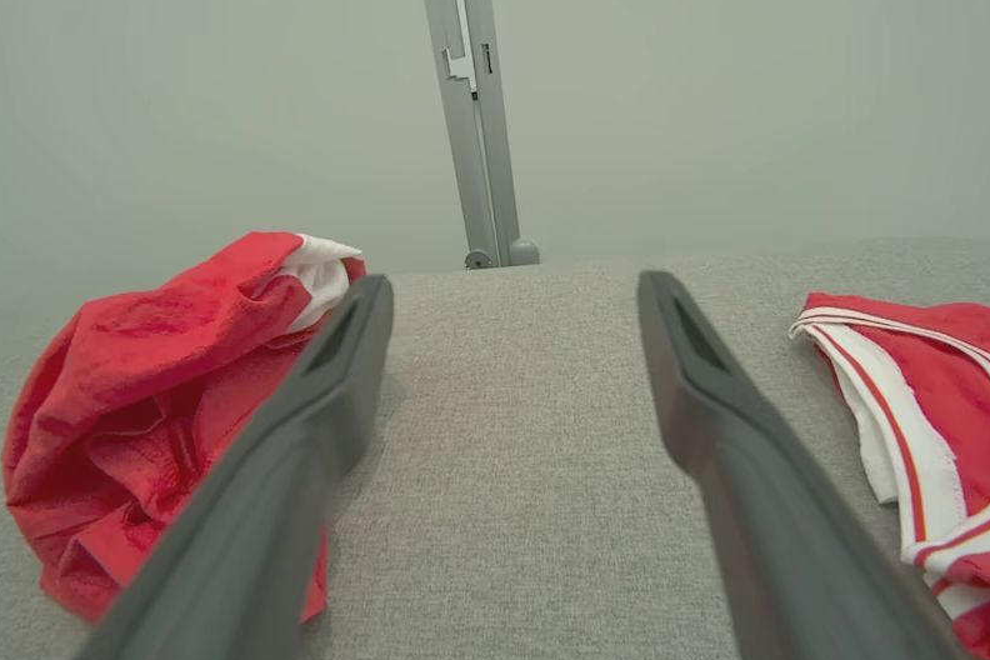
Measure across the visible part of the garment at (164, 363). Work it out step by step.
True span ~ 15.3 cm
Endpoints: (30, 542), (263, 233)
Span in pixels = sqrt((263 - 30)**2 + (542 - 233)**2) = 387 px
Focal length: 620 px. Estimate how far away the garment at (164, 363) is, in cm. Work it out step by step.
Distance = focal length * true span / span in pixels = 620 * 15.3 / 387 = 24.5 cm
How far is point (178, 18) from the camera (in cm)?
75.2
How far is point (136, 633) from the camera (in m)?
0.054
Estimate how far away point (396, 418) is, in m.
0.331
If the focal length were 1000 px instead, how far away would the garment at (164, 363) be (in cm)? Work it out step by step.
Distance = focal length * true span / span in pixels = 1000 * 15.3 / 387 = 39.5 cm
